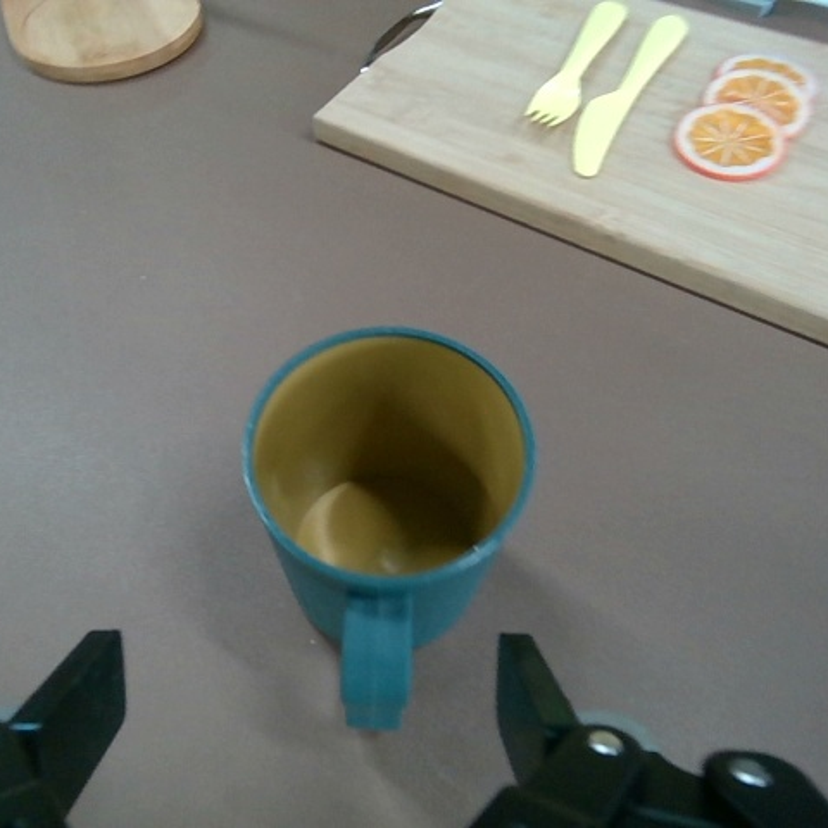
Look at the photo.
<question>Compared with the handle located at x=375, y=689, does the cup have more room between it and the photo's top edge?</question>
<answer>no</answer>
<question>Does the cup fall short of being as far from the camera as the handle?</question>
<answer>no</answer>
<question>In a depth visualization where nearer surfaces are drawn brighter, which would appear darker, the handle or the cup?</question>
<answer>the cup</answer>
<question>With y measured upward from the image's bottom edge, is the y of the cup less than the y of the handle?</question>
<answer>no</answer>
